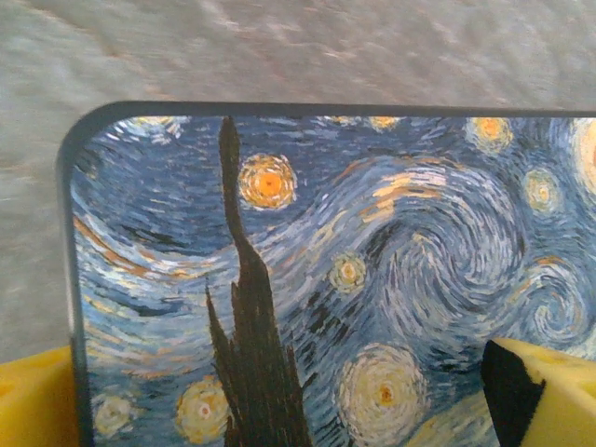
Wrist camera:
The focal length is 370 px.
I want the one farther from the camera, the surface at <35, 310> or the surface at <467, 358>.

the surface at <35, 310>

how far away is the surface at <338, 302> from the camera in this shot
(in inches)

3.4 inches

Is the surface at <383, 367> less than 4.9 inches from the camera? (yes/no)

yes

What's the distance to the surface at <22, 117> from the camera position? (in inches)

5.2 inches

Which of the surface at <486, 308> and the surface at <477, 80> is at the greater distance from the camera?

the surface at <477, 80>

